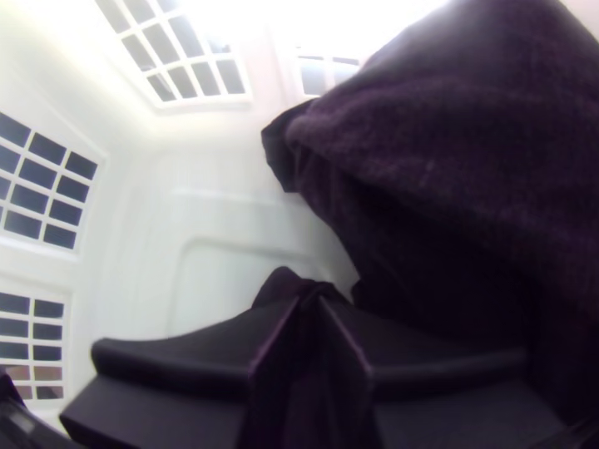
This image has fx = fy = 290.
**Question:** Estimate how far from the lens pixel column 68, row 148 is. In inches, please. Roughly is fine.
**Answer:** 7 in

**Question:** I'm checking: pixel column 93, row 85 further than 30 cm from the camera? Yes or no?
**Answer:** no

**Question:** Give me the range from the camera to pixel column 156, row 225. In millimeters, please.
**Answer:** 211 mm

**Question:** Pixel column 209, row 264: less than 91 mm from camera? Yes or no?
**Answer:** no

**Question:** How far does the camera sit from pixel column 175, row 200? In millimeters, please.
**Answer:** 214 mm

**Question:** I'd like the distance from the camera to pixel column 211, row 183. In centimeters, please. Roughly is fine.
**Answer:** 21 cm

